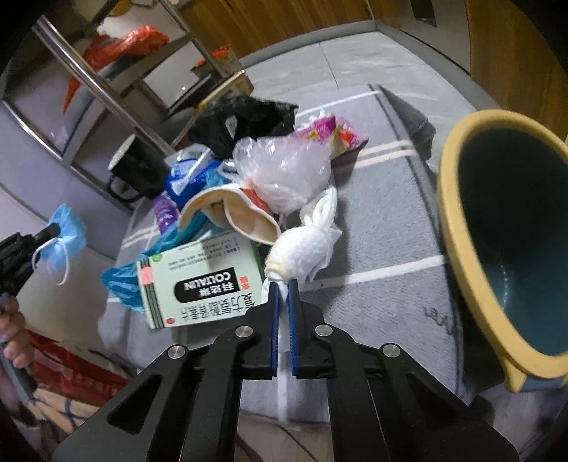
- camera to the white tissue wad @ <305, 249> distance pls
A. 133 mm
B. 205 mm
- A
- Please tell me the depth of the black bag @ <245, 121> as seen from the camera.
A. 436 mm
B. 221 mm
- B
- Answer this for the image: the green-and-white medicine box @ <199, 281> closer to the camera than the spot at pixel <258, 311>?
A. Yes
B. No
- B
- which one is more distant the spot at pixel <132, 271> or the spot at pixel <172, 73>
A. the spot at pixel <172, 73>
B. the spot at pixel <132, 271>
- A
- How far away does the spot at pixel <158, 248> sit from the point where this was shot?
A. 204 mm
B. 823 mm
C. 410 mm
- A
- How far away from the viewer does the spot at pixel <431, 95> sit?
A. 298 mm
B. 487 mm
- B
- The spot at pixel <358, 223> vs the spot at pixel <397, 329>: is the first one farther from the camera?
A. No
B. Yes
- B
